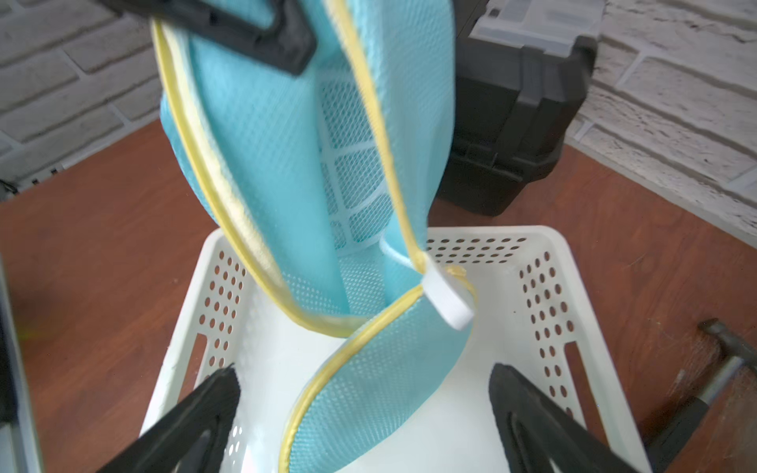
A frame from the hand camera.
(1) Give me the fingertip distance to the hammer.
Options: 14 cm | 31 cm
Solution: 31 cm
(2) Compute the distance along the gripper's forward axis from the finger tips to the laundry bag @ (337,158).
Options: 9 cm | 5 cm | 3 cm | 16 cm
Solution: 9 cm
(3) Distance from the end of the fingers to the white basket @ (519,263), please.
Options: 6 cm | 12 cm | 25 cm
Solution: 25 cm
(4) Is the laundry bag on the left or right of the gripper as seen in the photo?
Options: right | left
Solution: left
